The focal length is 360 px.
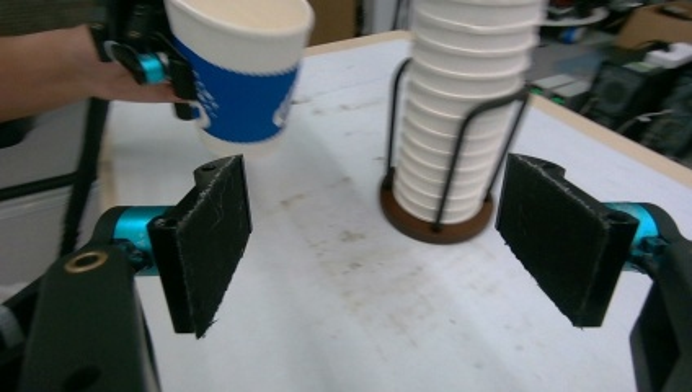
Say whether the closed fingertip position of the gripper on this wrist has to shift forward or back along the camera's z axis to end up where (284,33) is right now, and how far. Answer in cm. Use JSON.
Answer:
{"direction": "forward", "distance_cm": 6.6}

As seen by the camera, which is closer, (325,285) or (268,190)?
(325,285)

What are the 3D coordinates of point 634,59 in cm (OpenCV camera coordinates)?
(108.0, -50.8, 132.0)

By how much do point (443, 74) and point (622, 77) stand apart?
1.47 m

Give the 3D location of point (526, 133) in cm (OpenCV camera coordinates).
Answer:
(21.9, -7.5, 42.9)

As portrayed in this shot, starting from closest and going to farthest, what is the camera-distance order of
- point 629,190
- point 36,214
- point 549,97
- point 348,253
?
1. point 348,253
2. point 629,190
3. point 36,214
4. point 549,97

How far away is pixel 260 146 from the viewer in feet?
0.74

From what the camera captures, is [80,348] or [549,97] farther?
[549,97]

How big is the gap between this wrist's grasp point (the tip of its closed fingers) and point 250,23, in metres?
0.12

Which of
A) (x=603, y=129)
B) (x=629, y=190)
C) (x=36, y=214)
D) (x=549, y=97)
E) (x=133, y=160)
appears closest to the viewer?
(x=629, y=190)

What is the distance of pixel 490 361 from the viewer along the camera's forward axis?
228mm

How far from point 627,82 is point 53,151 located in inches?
87.77

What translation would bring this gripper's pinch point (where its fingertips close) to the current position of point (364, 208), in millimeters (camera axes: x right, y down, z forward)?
(9, 6, 220)

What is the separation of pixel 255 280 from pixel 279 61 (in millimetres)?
166

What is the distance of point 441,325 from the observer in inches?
9.68

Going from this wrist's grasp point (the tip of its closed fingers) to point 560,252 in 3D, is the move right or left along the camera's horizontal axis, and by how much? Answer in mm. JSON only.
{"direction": "right", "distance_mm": 41}

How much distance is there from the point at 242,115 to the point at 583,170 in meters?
0.36

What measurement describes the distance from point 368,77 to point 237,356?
1.433 feet

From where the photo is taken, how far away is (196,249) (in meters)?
0.07

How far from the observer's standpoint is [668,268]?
67 millimetres

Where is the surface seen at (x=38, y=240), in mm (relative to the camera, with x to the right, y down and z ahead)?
(-951, 142, 1089)

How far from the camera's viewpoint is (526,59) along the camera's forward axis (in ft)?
0.74

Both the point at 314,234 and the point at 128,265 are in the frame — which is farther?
the point at 314,234

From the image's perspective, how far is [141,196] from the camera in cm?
34.6

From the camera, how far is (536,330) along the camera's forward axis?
9.58 inches

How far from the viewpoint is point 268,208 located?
0.33 metres

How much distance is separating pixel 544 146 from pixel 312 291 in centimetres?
31.8
